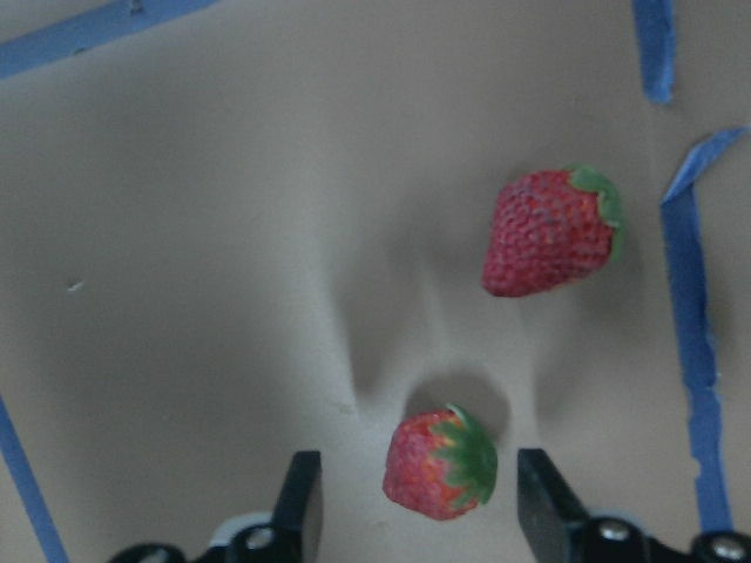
Work out how far left or right the strawberry seen at column 556, row 231 is from the claw. 3.1 cm right
tell me up or down in the wrist image to point at the strawberry seen at column 556, row 231 up
